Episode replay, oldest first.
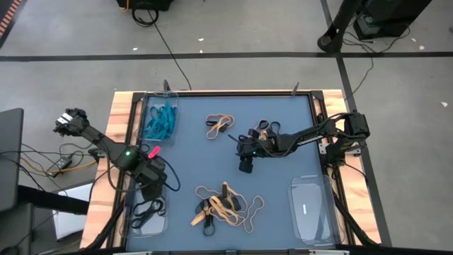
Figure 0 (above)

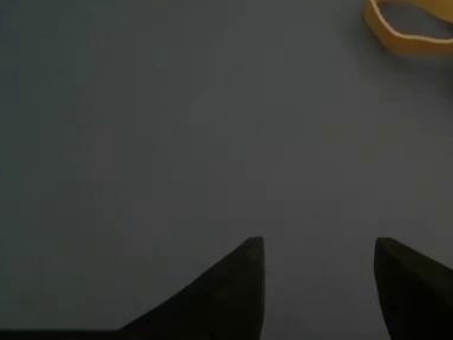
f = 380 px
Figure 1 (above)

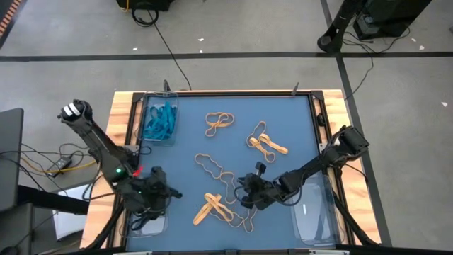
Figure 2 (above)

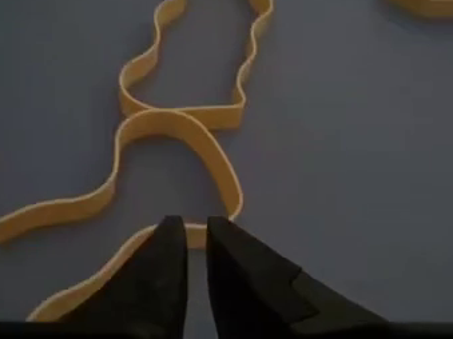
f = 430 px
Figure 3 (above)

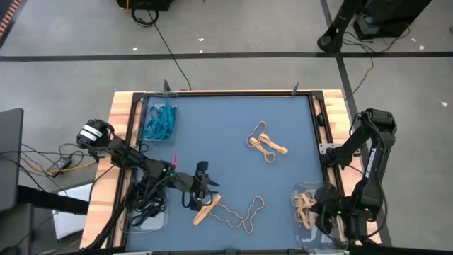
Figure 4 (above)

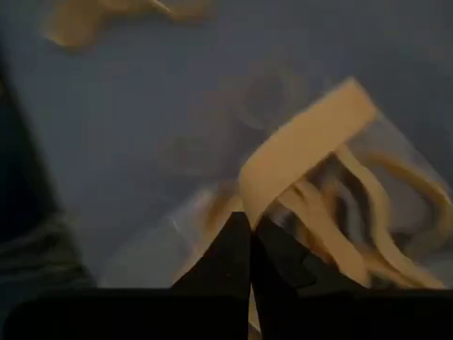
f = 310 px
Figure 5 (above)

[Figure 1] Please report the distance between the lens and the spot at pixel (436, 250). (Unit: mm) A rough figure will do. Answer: approx. 148 millimetres
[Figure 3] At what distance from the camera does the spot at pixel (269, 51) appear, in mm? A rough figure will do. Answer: approx. 248 millimetres
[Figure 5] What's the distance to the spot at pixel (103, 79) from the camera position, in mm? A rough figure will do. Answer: approx. 247 millimetres
